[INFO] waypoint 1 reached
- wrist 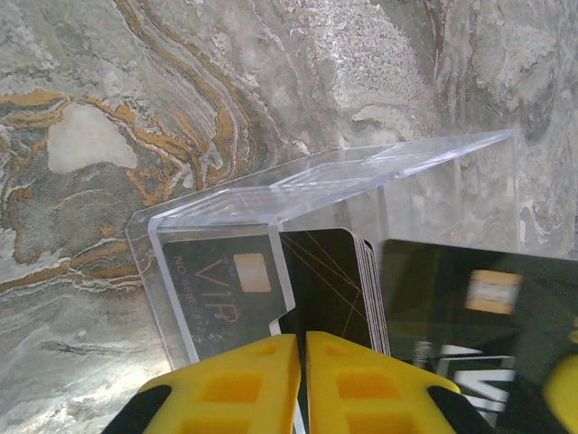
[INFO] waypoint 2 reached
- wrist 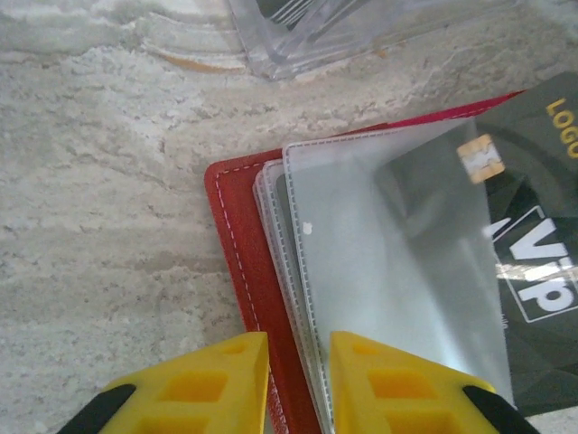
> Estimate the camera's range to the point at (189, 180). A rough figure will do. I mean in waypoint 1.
Approximately 11 centimetres
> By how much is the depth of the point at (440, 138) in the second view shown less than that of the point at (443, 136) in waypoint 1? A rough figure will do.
12 centimetres
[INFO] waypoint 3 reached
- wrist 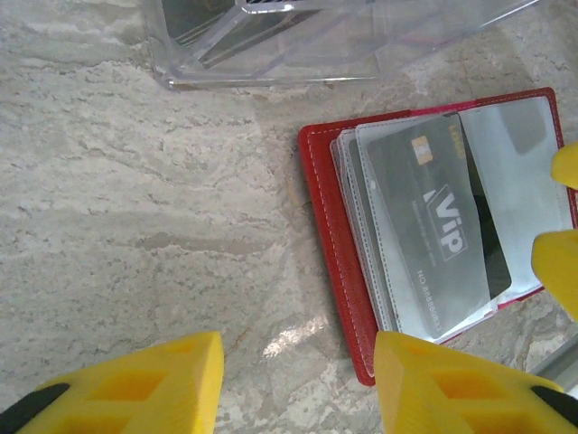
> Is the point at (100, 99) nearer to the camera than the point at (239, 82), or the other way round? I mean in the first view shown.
The point at (100, 99)
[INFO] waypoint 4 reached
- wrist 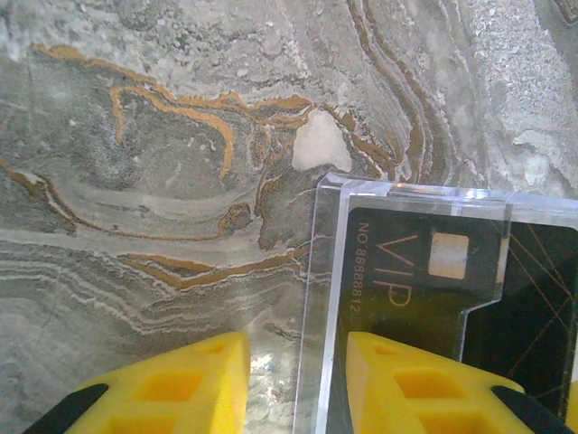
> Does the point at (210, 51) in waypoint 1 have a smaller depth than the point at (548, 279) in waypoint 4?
No
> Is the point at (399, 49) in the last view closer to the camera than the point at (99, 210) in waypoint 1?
No
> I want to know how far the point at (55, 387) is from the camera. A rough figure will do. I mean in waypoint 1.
Approximately 9 centimetres
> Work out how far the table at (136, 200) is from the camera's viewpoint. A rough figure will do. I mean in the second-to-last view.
Approximately 12 centimetres
